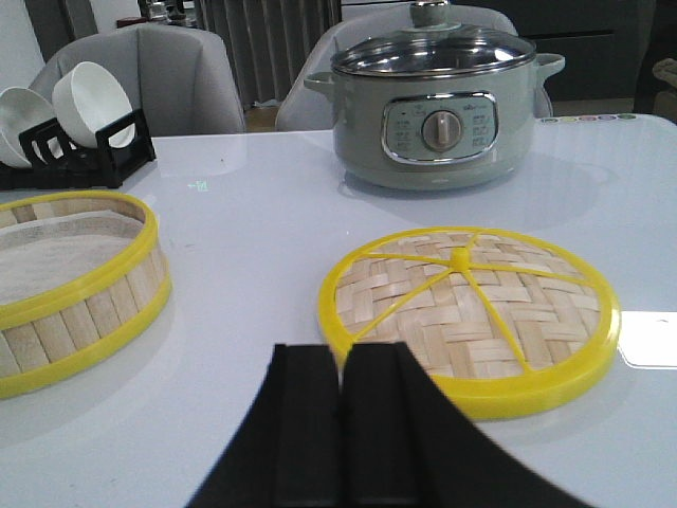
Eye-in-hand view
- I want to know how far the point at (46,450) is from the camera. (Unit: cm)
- 32.5 centimeters
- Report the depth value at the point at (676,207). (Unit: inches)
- 21.1 inches
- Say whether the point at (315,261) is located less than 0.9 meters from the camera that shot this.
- yes
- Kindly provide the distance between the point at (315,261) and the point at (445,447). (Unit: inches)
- 16.6 inches
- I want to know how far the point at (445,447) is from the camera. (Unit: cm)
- 7.8 centimeters
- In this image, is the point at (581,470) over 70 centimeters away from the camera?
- no
